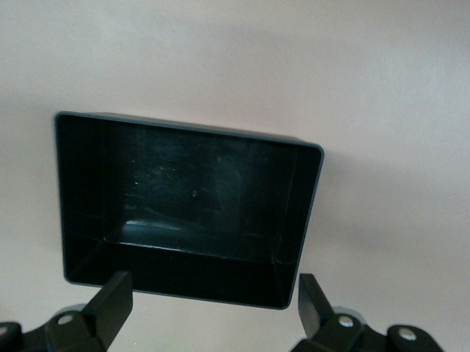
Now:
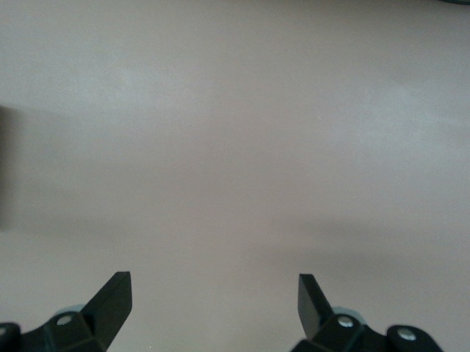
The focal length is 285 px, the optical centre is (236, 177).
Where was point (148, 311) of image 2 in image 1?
[132, 309]
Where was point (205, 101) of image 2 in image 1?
[212, 69]
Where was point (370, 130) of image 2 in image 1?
[425, 127]
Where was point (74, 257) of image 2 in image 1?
[46, 247]
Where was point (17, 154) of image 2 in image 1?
out of view
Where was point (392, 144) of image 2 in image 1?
[450, 147]
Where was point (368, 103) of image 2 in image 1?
[430, 90]
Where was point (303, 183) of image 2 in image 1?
[327, 186]
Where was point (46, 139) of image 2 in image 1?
[3, 104]
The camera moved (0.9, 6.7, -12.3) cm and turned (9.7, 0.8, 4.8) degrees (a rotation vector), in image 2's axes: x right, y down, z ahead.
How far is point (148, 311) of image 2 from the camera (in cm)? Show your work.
Match in image 1: (132, 309)
Lens distortion: small
Corrected for the turn = (132, 309) rotated by (-9.7, -0.8, -4.8) degrees = (131, 384)
Shift in y = 384 - 311 = 73 px
Pixels from centre = 384 - 177 = 207 px
Depth = (focal length * move down - pixels from centre * move ahead) / shift = (285 * 6.7 - 207 * (-12.3)) / 73 = (1909.5 - (-2546.1)) / 73 = 4455.6 / 73 = 61.0 cm
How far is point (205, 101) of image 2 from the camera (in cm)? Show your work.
Match in image 1: (212, 69)
Lens distortion: small
Corrected for the turn = (212, 69) rotated by (-9.7, -0.8, -4.8) degrees = (203, 124)
Shift in y = 124 - 101 = 23 px
Pixels from centre = 124 - 177 = -53 px
Depth = (focal length * move down - pixels from centre * move ahead) / shift = (285 * 6.7 - (-53) * (-12.3)) / 23 = (1909.5 - 651.9) / 23 = 1257.6 / 23 = 54.7 cm
